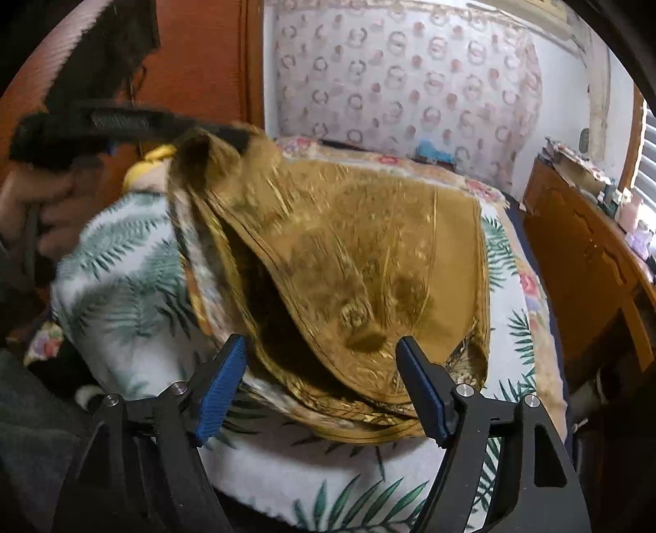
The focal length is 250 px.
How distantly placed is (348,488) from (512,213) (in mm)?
1365

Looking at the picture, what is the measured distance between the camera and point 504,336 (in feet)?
0.590

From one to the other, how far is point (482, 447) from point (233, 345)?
0.094 m

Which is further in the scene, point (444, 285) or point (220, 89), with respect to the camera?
point (220, 89)

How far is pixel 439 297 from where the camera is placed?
0.175 metres

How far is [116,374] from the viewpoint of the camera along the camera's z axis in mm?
139

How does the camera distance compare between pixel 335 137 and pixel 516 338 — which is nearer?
pixel 516 338

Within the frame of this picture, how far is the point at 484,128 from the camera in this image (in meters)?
1.428

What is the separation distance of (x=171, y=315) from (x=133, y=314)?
44 millimetres

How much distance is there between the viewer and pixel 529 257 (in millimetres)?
722

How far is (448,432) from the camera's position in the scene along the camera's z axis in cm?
5.6

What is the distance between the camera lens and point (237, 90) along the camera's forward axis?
107.6cm

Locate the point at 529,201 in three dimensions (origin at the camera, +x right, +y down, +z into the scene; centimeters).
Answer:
(171.1, -57.5, 148.1)

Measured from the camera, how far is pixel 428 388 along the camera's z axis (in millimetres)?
74

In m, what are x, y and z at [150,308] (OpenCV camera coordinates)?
(-0.156, 0.033, 0.193)

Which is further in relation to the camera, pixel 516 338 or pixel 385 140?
pixel 385 140

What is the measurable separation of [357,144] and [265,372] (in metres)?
2.231
